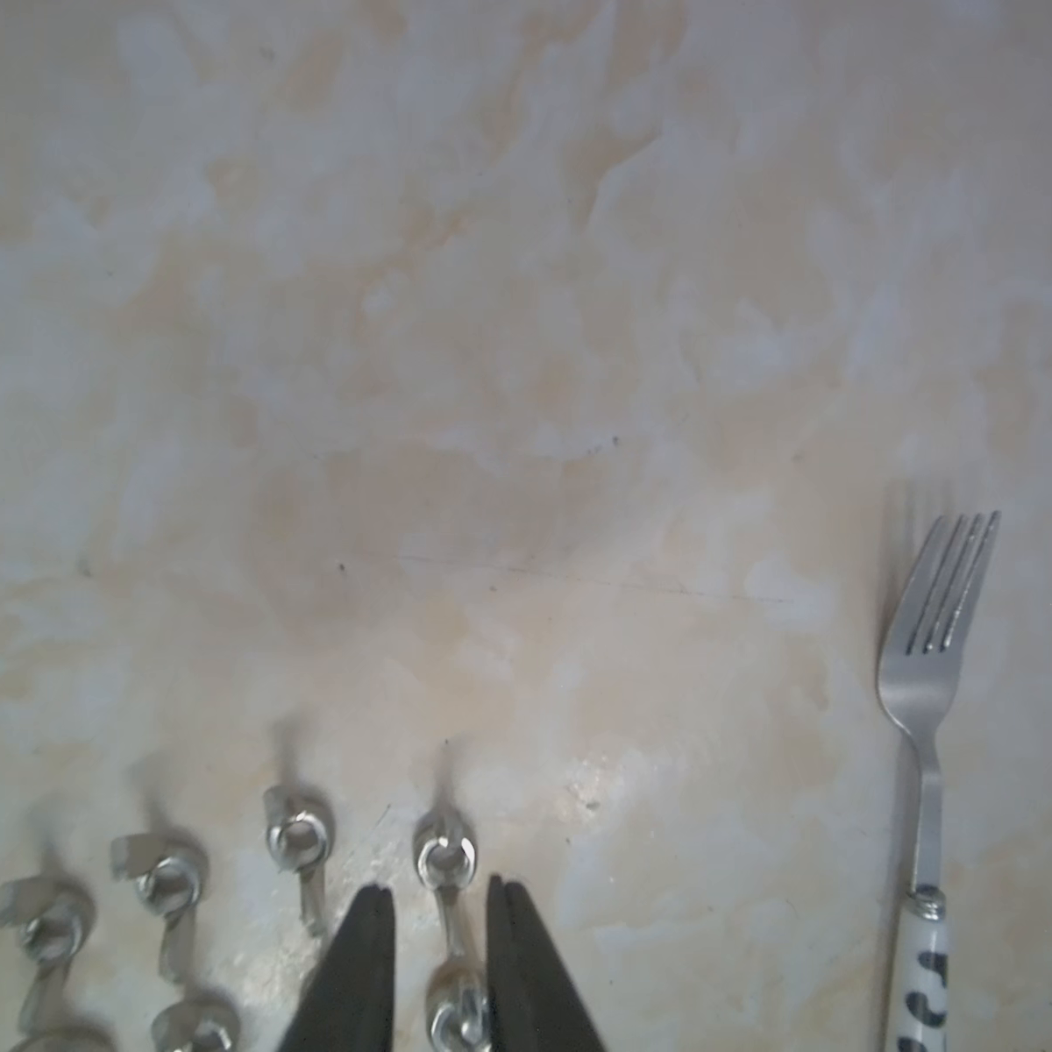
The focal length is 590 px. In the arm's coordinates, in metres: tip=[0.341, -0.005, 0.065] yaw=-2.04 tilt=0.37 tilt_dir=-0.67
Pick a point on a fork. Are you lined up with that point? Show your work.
Fork: at (919, 670)
Spot straight below the gripper: (449, 746)
Error right in the image: about 0.124 m
Error up in the image: about 0.016 m
Image right, in the arm's axes = (cos(yaw), sin(yaw)) = (cos(-2.04), sin(-2.04)) = (-0.452, -0.892)
Image up, in the arm's axes = (-sin(yaw), cos(yaw)) = (0.892, -0.452)
Move = error right * image right + error up * image up = 0.124 * (-0.452, -0.892) + 0.016 * (0.892, -0.452) = (-0.042, -0.118) m
Target = tip + move = (0.341, -0.005) + (-0.042, -0.118) = (0.299, -0.123) m
Distance to move = sqrt((-0.042)^2 + (-0.118)^2) = 0.125 m
Lined up (within 0.02 m)? 0.125 >= 0.02, so no
